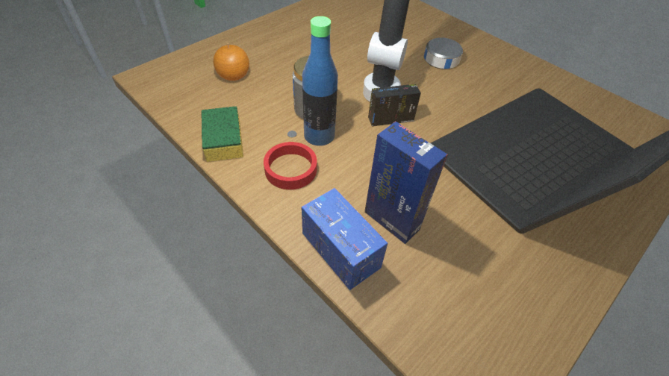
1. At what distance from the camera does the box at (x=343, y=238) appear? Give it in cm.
54.6
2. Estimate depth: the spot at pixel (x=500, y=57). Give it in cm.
97.2
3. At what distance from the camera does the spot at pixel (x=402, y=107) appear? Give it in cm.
77.3
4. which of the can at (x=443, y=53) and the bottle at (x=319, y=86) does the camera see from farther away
can
